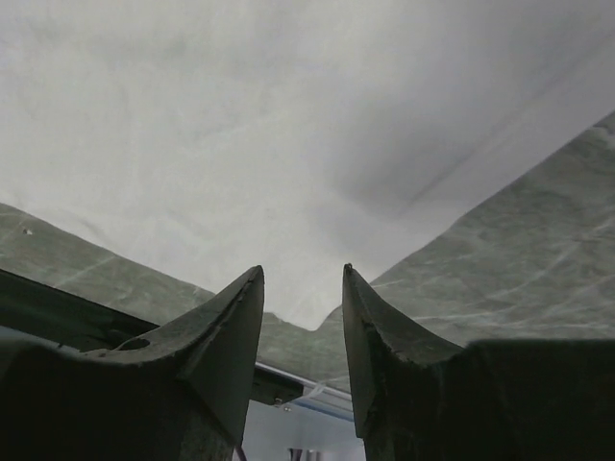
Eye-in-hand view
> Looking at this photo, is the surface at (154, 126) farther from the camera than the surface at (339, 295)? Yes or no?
no
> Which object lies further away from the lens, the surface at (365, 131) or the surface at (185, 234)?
The surface at (185, 234), by depth.
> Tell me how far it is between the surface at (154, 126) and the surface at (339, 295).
roughly 15.5 centimetres
